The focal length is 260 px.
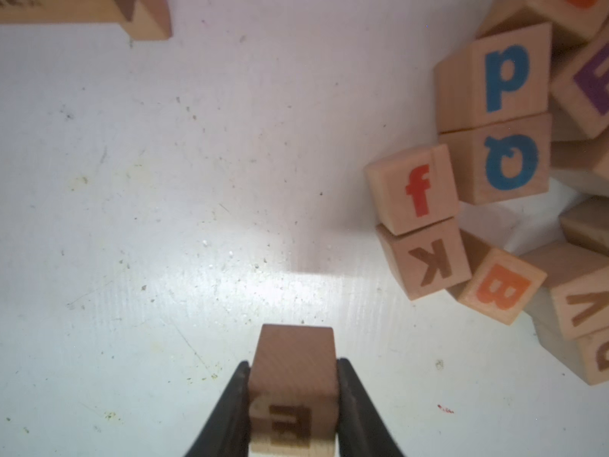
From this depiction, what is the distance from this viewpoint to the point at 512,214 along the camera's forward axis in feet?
0.469

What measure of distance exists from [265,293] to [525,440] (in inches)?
8.17

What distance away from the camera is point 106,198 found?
0.149 meters

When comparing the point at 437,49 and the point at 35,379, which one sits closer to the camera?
the point at 437,49

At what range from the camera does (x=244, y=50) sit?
5.02 inches

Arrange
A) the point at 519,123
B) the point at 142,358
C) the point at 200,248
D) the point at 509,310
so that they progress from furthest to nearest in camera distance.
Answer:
1. the point at 142,358
2. the point at 200,248
3. the point at 509,310
4. the point at 519,123

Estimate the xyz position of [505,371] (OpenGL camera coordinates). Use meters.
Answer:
(0.131, -0.087, -0.170)

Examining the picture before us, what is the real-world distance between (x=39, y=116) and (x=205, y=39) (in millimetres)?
104

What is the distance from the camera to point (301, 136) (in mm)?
137

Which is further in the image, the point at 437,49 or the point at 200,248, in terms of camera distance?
the point at 200,248

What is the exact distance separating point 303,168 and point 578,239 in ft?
0.485

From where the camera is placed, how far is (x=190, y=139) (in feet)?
0.456

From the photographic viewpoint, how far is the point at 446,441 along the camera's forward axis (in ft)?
0.615

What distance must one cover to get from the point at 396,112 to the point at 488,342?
0.475ft

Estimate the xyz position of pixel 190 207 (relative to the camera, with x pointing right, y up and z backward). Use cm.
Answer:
(-6.7, 1.2, -14.9)

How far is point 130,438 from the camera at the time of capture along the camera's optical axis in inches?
7.79

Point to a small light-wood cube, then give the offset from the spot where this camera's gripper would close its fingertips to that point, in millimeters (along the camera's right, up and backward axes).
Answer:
(293, 389), offset (-1, 4, 16)

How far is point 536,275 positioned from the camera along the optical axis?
4.77 inches

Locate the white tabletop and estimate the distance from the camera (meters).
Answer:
(141, 198), 0.148 meters
